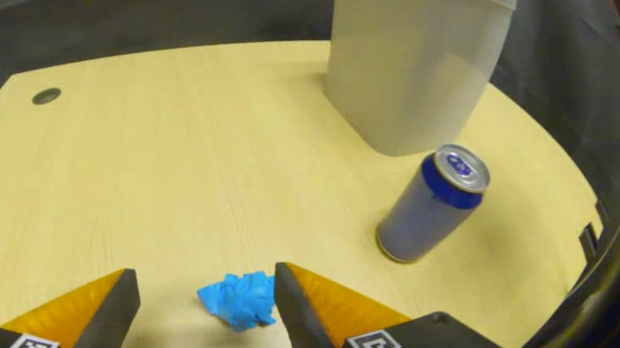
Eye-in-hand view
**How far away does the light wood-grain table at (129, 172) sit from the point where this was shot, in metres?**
0.28 m

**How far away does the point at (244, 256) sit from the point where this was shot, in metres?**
0.25 m

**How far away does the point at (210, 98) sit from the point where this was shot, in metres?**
0.41 m

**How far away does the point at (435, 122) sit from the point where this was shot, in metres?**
0.37 m

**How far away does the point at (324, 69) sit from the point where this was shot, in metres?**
0.55 m

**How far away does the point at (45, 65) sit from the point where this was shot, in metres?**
0.44 m

